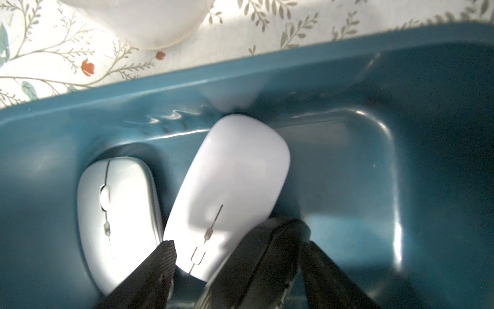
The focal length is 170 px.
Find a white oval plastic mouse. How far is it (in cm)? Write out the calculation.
Location: (119, 215)
Edge pixels: (79, 232), (160, 217)
Size in pixels = √((160 − 79)² + (232 − 217)²) = 82 px
Actual size ≈ 5.2 cm
Distance from the camera = focal length × actual size ÷ size in pixels = 170 × 5.2 ÷ 82 = 10.8 cm
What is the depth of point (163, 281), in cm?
8.2
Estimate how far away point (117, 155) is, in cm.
12.9
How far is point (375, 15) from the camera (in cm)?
10.9
